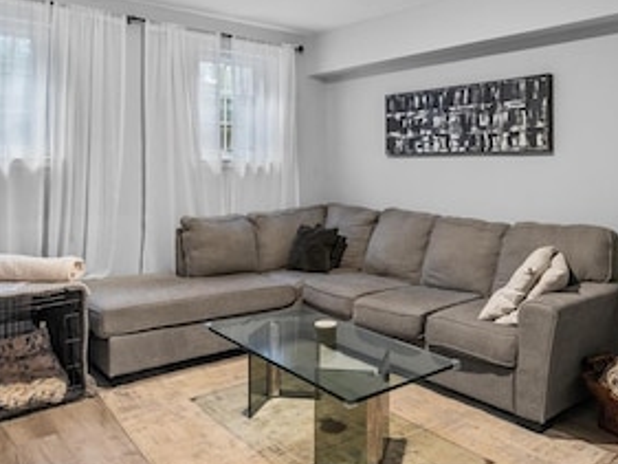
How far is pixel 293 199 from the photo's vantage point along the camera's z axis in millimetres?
5249

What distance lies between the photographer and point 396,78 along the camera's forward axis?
4775 millimetres

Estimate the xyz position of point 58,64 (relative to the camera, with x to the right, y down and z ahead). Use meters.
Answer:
(-1.62, -1.12, 3.96)

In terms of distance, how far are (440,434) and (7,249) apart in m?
2.87

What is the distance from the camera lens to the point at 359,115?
5.19 metres

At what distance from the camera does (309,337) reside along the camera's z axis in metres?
3.11

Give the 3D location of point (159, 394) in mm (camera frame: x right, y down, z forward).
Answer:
(-785, 858, 3394)

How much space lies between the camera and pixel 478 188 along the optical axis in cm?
417

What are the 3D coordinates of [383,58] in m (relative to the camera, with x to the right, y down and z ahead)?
(0.60, -1.38, 4.50)

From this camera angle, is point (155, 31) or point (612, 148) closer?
point (612, 148)

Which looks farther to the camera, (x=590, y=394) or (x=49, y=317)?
(x=49, y=317)

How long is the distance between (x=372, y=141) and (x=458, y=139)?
1.01 metres

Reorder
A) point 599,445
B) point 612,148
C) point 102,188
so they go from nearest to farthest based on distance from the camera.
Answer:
1. point 599,445
2. point 612,148
3. point 102,188

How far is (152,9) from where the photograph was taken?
436 cm

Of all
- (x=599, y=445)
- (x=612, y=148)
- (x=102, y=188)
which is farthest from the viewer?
(x=102, y=188)

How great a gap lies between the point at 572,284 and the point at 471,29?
1.81m

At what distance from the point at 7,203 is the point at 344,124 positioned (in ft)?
9.09

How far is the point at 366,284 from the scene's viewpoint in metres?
4.09

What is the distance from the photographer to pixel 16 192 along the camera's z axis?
3.96m

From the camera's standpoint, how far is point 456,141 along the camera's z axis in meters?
4.24

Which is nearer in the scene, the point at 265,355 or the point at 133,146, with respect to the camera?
the point at 265,355

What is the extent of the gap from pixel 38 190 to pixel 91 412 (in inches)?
62.0

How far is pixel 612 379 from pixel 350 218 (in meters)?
2.52
